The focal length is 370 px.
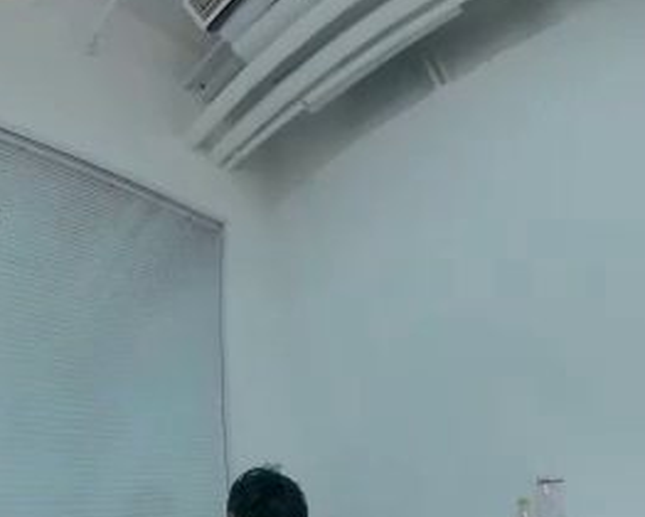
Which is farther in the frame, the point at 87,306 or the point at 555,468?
the point at 87,306

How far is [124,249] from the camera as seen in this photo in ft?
4.500

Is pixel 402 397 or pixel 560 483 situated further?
pixel 402 397

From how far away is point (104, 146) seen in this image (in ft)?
4.926

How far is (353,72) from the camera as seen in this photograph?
1.602 m

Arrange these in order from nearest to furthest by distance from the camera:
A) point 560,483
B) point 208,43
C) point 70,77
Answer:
point 560,483
point 70,77
point 208,43

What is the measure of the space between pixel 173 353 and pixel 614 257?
4.858ft

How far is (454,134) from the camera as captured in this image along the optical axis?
4.667ft

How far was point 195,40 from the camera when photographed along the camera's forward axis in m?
2.179

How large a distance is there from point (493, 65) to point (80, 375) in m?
1.876

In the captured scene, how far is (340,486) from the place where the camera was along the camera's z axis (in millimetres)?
1166

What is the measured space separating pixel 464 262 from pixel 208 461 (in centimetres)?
115.2

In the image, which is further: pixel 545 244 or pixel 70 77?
pixel 70 77

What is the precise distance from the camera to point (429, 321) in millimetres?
1196

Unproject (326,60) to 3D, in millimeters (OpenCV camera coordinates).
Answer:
(3, -819, 1549)

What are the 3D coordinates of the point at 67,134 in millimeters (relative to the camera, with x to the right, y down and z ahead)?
(-999, -537, 1401)

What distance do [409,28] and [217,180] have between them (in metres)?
1.065

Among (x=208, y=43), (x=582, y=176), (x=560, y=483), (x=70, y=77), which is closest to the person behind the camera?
(x=560, y=483)

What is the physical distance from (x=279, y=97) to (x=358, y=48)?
1.264 ft

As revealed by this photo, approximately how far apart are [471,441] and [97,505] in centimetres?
118.1

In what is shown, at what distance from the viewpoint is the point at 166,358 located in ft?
4.252

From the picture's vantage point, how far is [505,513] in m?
0.788

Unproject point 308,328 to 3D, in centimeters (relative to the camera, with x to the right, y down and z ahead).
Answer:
(-6.0, 28.9, 154.9)
